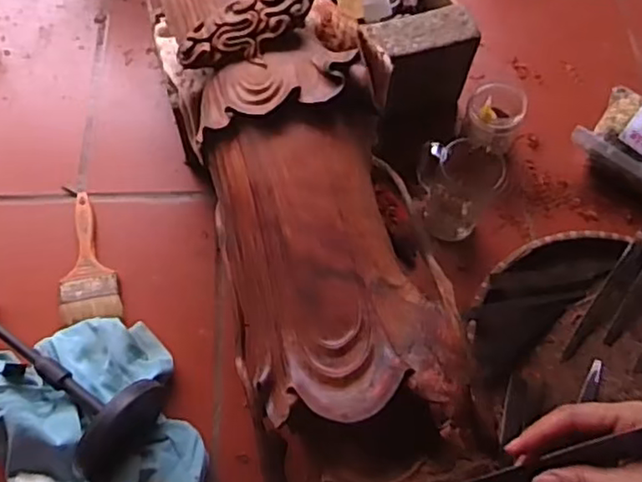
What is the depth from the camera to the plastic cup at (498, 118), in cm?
83.4
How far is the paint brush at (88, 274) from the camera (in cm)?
77.7
